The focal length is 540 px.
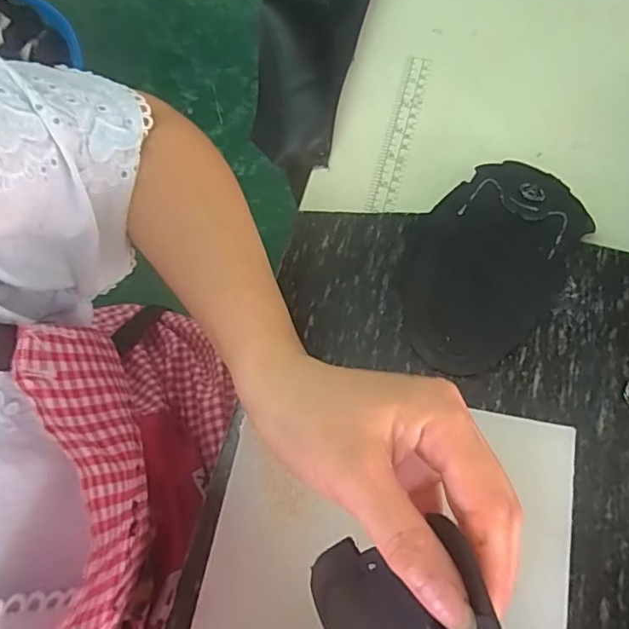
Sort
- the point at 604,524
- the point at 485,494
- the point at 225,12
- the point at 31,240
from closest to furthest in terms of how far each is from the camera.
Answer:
the point at 485,494 < the point at 31,240 < the point at 604,524 < the point at 225,12

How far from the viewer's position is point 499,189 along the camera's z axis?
37.4 centimetres

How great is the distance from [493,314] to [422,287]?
0.050 meters

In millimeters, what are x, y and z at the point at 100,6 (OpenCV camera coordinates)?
(-526, -782, 1354)

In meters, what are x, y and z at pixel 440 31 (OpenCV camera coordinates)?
(0.111, -0.248, 0.437)

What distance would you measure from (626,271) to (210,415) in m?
0.343

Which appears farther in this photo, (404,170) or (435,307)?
(404,170)

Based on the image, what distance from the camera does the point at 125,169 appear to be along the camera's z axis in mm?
310

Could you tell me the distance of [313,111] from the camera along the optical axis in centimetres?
41.3

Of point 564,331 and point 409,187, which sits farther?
point 409,187

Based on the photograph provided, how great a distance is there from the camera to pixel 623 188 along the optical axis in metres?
0.393

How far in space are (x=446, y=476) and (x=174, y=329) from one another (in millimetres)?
389

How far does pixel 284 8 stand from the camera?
410 mm

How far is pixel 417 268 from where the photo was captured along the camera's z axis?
1.206 feet

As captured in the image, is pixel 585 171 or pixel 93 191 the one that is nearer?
pixel 93 191

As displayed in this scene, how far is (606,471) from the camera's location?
0.329 m

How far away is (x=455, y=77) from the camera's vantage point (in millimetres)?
427

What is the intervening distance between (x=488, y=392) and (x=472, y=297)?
63 mm

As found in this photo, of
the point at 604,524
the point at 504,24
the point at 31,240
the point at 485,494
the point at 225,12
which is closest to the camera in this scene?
the point at 485,494

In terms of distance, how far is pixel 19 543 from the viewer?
257 millimetres

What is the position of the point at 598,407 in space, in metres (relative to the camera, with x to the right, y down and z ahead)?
(0.186, 0.059, 0.338)

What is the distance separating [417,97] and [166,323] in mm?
316

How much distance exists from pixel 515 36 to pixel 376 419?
38.1cm
